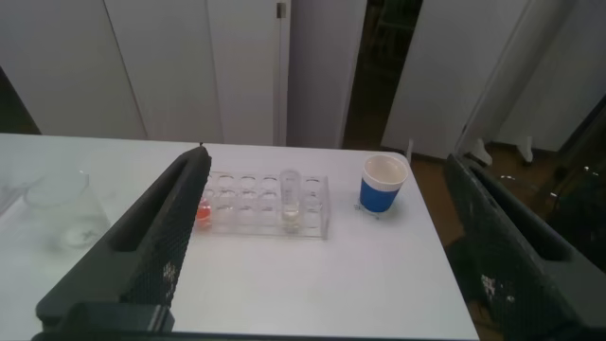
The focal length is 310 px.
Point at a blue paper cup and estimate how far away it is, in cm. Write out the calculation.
Position in the image: (385, 170)
Opposite edges: (364, 206), (393, 157)
Size in pixels = √((393 - 364)² + (206 - 157)²) = 57 px
Actual size ≈ 10.0 cm
Distance from the camera = focal length × actual size / size in pixels = 310 × 10.0 / 57 = 54.4 cm
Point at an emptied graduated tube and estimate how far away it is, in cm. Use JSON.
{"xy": [289, 175], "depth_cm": 45.4}
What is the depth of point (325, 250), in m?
0.50
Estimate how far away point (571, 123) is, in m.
1.70
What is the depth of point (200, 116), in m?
1.46
